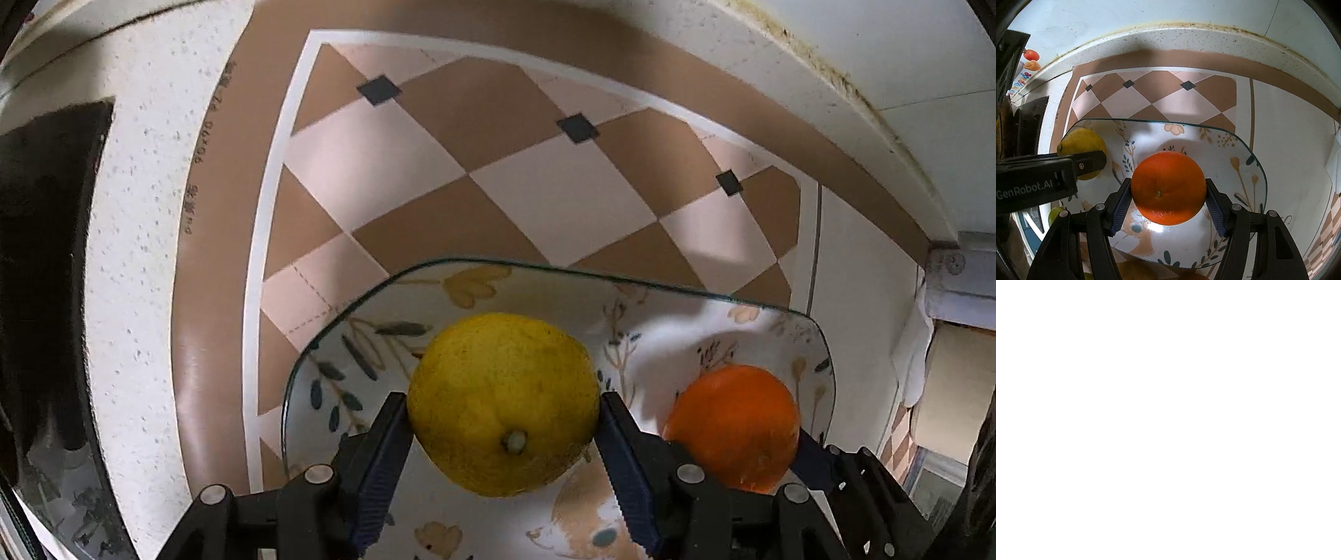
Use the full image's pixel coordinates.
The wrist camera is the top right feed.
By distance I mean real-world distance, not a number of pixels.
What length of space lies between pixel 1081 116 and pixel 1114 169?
4.44 inches

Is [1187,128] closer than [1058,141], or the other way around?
[1187,128]

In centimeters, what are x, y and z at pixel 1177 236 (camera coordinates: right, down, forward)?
(1.1, 10.4, 12.9)

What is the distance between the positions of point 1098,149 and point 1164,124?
7.3 cm

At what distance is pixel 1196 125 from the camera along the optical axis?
118mm

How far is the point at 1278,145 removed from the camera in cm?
12.3

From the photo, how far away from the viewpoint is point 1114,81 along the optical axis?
17.5 centimetres

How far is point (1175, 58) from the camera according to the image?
158 millimetres

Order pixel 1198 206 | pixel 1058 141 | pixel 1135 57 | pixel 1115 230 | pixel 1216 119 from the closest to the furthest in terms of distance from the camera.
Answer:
1. pixel 1115 230
2. pixel 1198 206
3. pixel 1216 119
4. pixel 1135 57
5. pixel 1058 141

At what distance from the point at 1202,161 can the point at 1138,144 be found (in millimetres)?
71

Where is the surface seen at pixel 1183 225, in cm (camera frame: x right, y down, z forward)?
(1.7, 9.0, 13.0)

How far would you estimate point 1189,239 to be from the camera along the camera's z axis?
0.410ft

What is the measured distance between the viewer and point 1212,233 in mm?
121

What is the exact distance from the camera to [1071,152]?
0.355 feet

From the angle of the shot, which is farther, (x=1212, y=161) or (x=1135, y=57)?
(x=1135, y=57)

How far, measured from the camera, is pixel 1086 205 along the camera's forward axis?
0.16 meters

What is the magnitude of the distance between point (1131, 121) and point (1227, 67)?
0.466 ft
